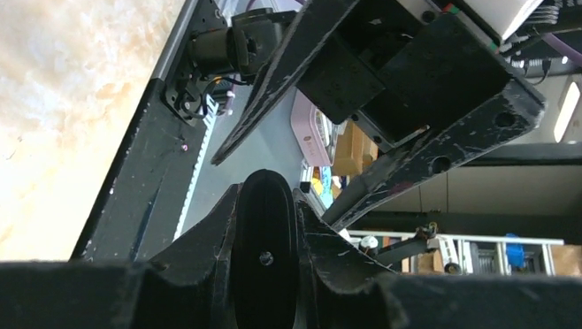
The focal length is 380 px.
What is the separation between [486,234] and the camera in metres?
4.300

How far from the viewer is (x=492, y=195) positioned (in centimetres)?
433.9

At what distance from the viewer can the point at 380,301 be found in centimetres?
4.3

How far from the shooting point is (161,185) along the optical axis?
44.4cm

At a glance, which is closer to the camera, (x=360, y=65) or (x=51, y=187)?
(x=360, y=65)

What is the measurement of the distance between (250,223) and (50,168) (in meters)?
0.304

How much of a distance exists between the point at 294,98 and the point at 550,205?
4352 mm

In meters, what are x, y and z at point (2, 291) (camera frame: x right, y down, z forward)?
(-0.026, 0.011, 0.032)

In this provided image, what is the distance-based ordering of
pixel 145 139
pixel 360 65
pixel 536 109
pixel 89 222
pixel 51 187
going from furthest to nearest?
pixel 145 139
pixel 89 222
pixel 51 187
pixel 360 65
pixel 536 109

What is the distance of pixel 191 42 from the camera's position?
488 mm

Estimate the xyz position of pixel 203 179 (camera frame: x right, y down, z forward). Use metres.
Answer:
(-0.123, 0.020, 0.529)

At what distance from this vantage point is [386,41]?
0.643 ft

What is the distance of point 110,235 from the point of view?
0.376 m

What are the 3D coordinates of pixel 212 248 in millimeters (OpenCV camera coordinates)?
(-18, 19, 88)

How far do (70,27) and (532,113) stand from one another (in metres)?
0.362

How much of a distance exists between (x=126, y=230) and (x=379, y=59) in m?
0.318

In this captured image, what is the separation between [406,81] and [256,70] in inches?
11.26

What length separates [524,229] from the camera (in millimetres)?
4216

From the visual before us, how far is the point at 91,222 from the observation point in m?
0.357

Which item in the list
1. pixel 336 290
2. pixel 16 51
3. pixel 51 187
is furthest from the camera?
pixel 51 187

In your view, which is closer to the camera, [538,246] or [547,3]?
[547,3]

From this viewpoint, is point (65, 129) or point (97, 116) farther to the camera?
point (97, 116)

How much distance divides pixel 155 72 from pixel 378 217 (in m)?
4.472
